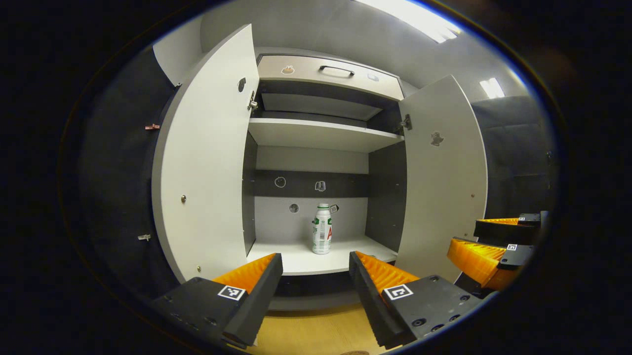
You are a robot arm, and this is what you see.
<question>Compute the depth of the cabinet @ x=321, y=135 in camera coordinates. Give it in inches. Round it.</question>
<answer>20</answer>
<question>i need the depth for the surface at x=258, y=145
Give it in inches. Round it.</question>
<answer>24</answer>
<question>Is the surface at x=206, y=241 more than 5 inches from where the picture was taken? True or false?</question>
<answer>True.</answer>
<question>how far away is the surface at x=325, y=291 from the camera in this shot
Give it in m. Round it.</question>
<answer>0.48</answer>
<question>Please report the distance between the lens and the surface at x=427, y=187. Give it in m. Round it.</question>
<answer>0.35</answer>
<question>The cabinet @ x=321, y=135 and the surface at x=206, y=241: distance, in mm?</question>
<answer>457</answer>
